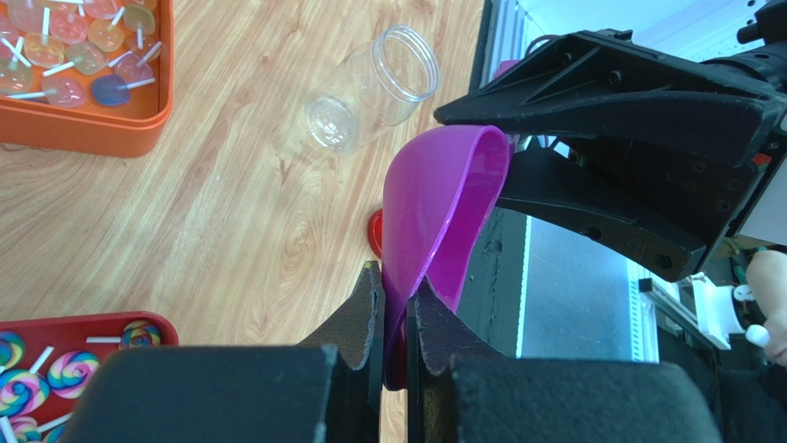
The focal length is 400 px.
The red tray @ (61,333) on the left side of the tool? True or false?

true

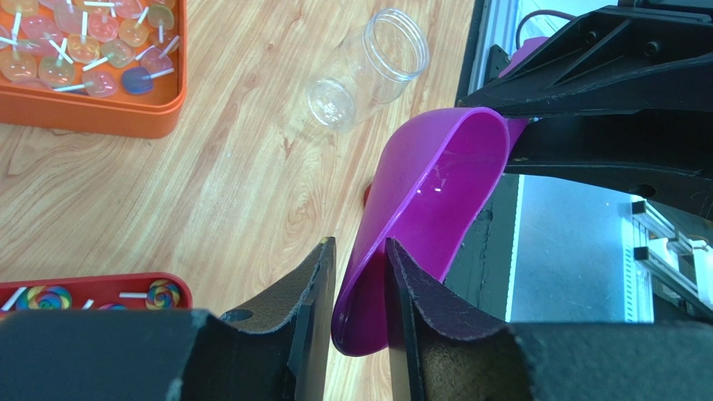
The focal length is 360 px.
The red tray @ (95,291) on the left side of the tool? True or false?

true

